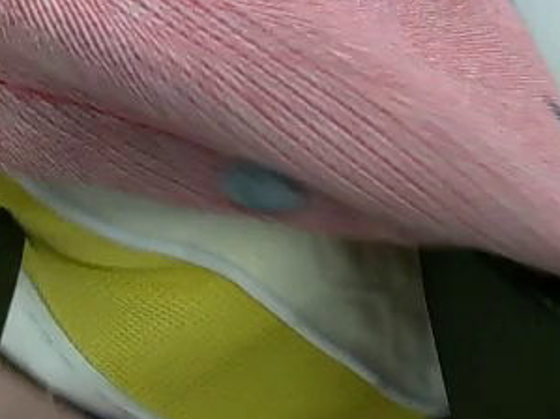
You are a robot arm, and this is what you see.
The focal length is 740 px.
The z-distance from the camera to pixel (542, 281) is 10.2 centimeters.
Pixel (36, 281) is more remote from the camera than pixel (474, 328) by 3.8 centimeters.
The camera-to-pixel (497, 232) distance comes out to 9.5 centimeters.
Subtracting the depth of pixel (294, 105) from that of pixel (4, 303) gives 5.6 centimeters.
